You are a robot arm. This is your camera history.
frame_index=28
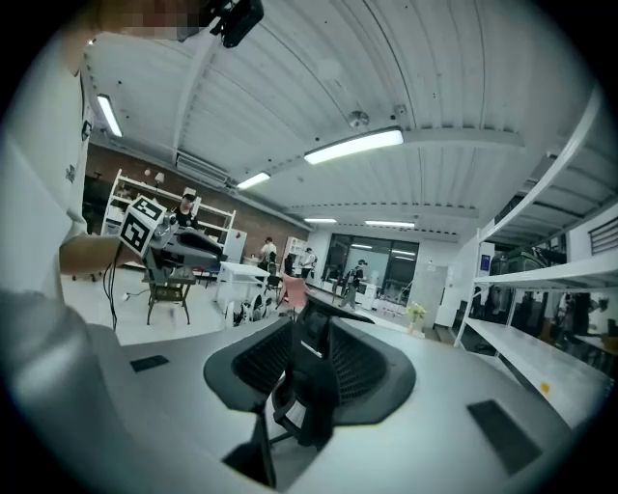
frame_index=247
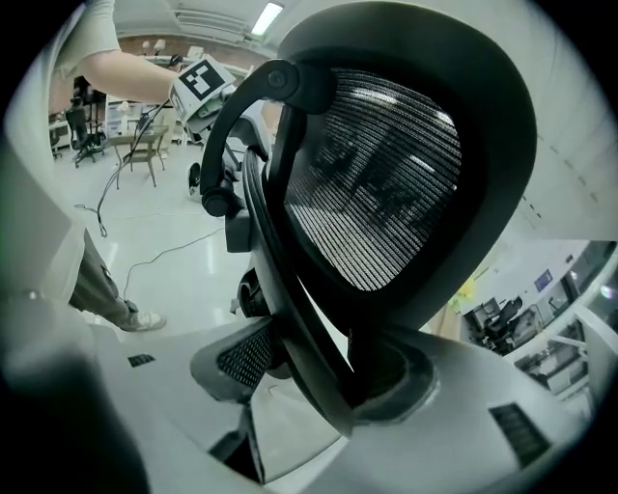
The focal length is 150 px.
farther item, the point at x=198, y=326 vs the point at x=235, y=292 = the point at x=235, y=292
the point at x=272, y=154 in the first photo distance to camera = 2.4 m
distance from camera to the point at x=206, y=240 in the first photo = 0.3 m
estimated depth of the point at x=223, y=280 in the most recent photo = 1.0 m
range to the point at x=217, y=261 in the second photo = 1.1 m
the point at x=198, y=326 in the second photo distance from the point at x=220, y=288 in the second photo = 0.3 m
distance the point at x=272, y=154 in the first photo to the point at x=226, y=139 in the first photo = 0.9 m
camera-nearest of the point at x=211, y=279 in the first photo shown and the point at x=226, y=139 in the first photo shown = the point at x=226, y=139 in the first photo shown
